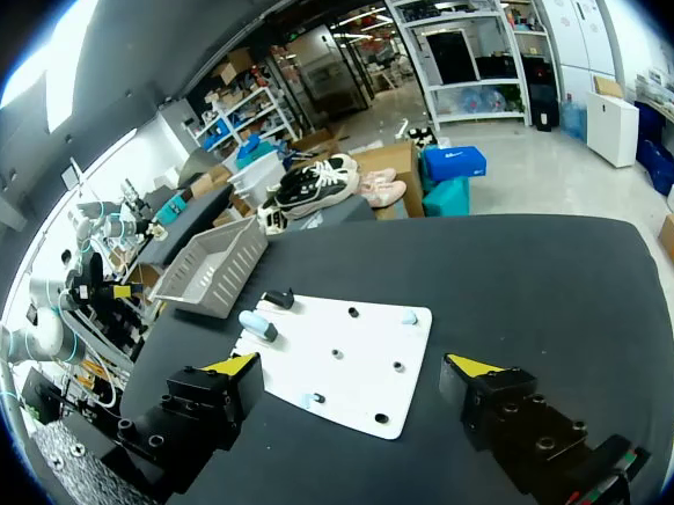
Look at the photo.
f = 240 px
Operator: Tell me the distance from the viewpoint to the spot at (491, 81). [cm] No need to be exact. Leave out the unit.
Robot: 175
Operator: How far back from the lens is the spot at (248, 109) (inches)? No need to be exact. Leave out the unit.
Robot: 132
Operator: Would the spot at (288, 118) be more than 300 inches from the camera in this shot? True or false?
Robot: False.
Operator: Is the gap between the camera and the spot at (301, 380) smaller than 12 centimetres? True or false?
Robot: False.
